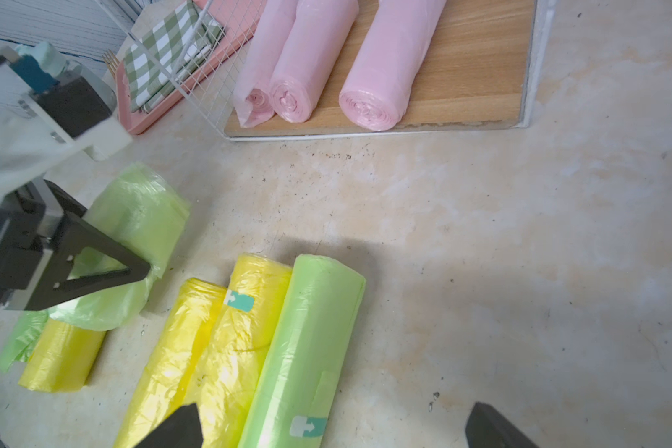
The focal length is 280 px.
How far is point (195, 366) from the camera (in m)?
0.190
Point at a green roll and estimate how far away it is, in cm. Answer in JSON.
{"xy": [284, 429], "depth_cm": 15.5}
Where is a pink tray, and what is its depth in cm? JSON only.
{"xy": [236, 8], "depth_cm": 42.5}
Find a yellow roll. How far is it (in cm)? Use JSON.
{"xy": [183, 340], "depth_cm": 20.3}
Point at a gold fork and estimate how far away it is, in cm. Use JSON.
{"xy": [111, 58], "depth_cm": 51.5}
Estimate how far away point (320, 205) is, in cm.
25.0
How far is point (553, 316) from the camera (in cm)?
16.2
